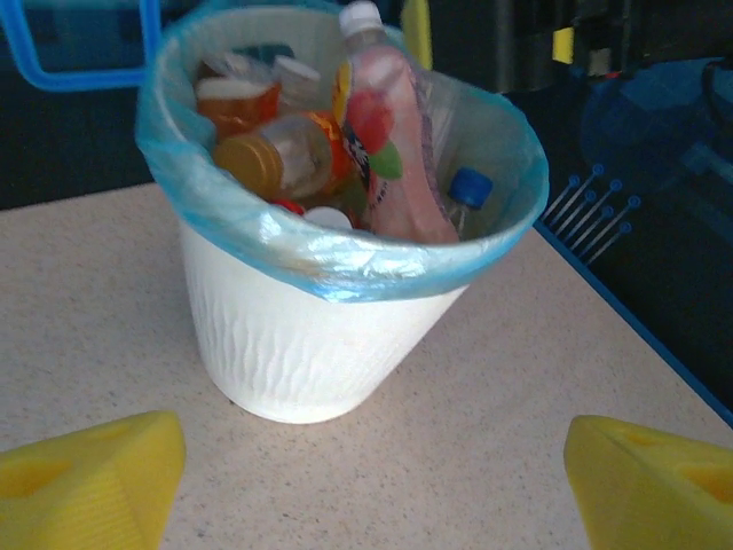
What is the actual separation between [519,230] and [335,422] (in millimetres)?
299

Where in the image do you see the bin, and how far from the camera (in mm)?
(299,332), 289 mm

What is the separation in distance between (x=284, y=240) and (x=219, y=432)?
11.49 inches

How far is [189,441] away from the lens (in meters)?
0.416

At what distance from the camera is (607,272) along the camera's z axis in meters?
0.734

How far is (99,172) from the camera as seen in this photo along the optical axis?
0.543 m

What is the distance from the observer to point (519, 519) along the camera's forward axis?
45.6 centimetres

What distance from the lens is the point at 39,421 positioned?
0.392 m

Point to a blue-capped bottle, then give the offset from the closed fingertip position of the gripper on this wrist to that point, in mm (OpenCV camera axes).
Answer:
(470, 189), offset (76, -97, 238)

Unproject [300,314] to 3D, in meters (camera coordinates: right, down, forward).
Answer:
(-0.040, 0.024, 0.271)

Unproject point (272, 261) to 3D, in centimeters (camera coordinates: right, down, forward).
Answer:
(-4.7, -0.6, 22.4)

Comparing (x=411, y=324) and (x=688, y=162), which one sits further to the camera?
(x=688, y=162)

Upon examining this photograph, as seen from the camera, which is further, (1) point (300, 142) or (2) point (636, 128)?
(2) point (636, 128)

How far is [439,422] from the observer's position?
50.0 cm

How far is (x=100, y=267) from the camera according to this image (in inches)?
19.68

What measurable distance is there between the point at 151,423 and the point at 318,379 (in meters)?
0.275

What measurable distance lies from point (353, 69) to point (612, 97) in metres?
0.528

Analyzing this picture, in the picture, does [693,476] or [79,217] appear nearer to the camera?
[693,476]

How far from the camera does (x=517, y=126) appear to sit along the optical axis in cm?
33.1
